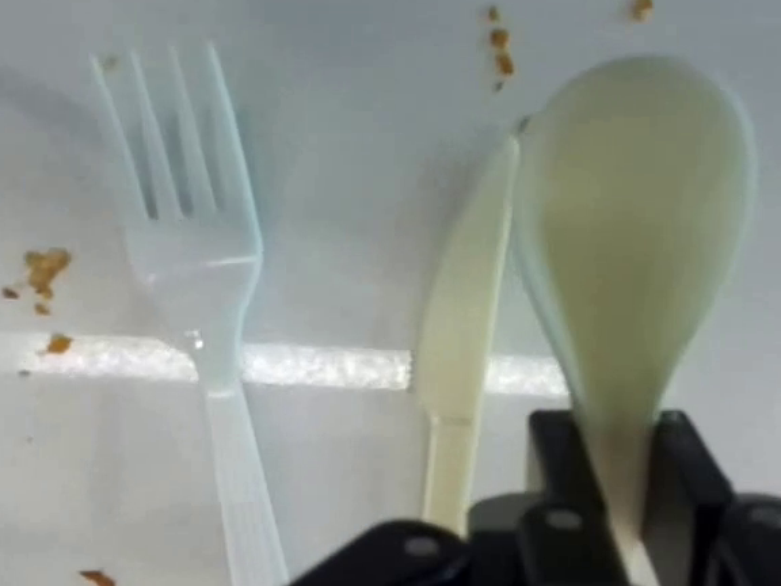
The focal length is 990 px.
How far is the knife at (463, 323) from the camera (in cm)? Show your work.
Real span ≈ 1.7 cm
Endpoints: (422, 318), (494, 328)
Apparent span = √((494 - 422)² + (328 - 318)²) = 73 px
Distance from the camera = focal length × real span / apparent span = 990 × 1.7 / 73 = 23.1 cm
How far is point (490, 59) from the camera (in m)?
0.21
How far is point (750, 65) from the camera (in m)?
0.22
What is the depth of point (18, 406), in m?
0.21
